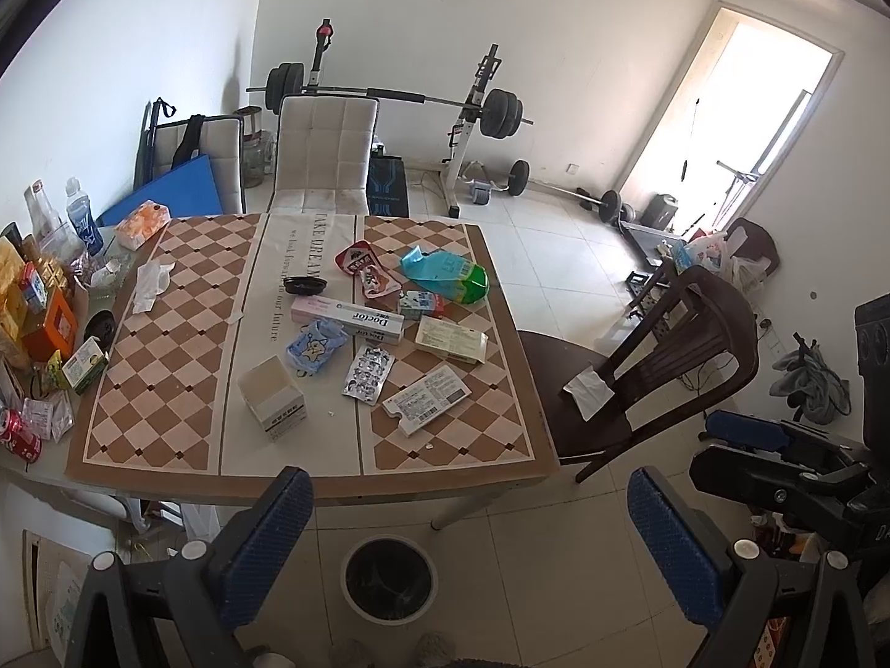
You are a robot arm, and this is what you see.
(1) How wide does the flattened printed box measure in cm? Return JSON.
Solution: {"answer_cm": 7.2}
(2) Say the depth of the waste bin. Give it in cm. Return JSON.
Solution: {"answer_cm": 98.7}
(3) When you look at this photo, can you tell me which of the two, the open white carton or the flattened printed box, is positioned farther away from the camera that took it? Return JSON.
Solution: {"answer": "flattened printed box"}
